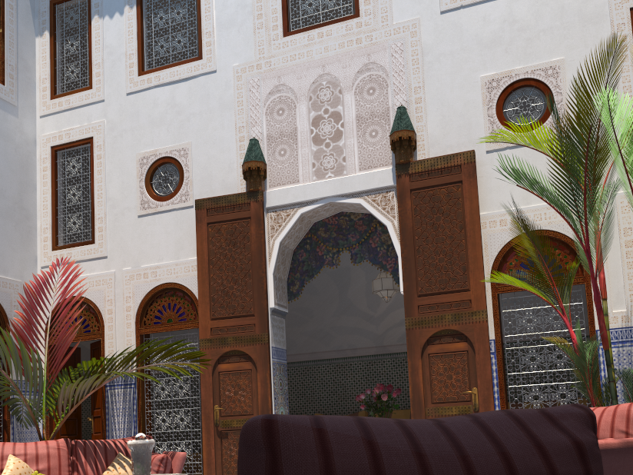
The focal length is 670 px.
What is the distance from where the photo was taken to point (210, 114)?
585 centimetres

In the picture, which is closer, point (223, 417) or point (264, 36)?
point (223, 417)

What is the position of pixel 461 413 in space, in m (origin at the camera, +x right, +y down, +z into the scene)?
(0.99, 1.18, 4.43)

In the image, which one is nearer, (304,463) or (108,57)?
(304,463)

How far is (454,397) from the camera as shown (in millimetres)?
4481

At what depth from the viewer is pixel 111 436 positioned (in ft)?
18.0

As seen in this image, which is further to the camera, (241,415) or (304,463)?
(241,415)

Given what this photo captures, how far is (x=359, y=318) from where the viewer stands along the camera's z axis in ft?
24.2

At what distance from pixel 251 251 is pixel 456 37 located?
218 centimetres

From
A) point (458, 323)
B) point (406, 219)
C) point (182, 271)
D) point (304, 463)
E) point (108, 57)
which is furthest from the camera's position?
point (108, 57)

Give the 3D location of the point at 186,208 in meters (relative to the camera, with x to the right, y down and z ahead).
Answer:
(-1.08, -0.23, 5.74)

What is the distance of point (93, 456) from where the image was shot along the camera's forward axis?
436cm

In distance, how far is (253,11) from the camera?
5.92 metres

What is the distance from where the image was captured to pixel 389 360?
7.12 metres

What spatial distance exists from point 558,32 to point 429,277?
6.21ft

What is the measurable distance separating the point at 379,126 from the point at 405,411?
3.03 m

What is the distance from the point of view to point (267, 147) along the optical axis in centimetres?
556

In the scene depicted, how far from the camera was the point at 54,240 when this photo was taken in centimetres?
619

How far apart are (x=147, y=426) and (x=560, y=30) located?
14.2 feet

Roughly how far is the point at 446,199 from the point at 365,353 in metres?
2.86

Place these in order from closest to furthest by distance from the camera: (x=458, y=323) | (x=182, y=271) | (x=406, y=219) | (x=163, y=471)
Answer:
1. (x=163, y=471)
2. (x=458, y=323)
3. (x=406, y=219)
4. (x=182, y=271)

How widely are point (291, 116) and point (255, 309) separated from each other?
1552mm

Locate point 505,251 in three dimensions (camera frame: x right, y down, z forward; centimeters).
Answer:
(130, 10, 466)
